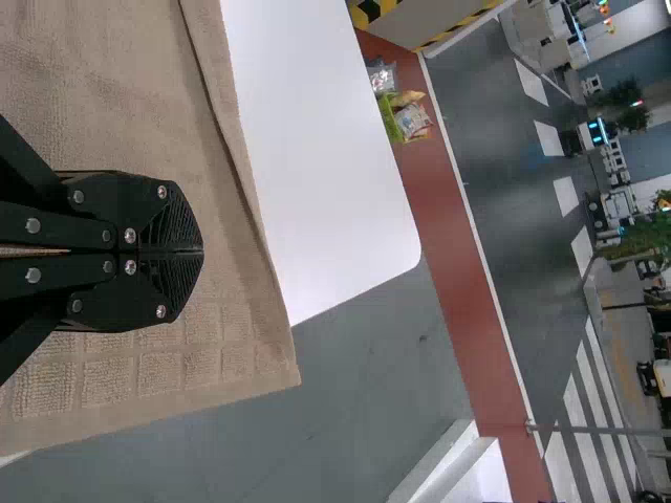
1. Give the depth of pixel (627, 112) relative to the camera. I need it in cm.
That's 1194.2 centimetres.
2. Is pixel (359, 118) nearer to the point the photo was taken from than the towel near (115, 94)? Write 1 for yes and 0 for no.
0
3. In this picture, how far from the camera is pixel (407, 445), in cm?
It's 178.0 centimetres away.
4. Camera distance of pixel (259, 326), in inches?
It's about 12.5 inches away.
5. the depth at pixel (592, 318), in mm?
Looks like 5696 millimetres.
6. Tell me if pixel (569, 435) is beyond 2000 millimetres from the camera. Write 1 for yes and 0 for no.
1
